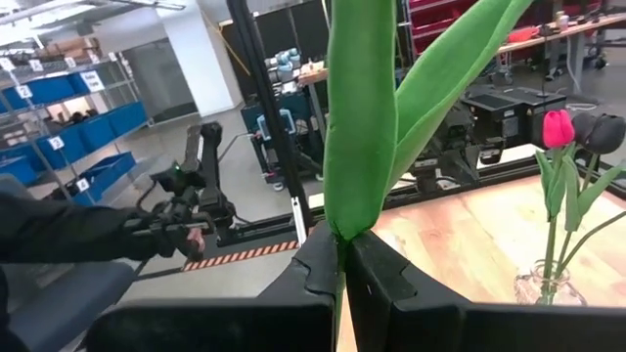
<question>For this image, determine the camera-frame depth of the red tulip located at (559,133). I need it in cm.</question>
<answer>39.5 centimetres</answer>
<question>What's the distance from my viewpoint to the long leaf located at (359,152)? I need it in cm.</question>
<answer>9.0 centimetres</answer>
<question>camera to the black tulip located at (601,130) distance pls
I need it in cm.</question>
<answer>35.5 centimetres</answer>
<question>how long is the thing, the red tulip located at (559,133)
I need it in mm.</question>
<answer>46 millimetres</answer>
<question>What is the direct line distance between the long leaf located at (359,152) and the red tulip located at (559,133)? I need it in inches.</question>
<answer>16.8 inches</answer>
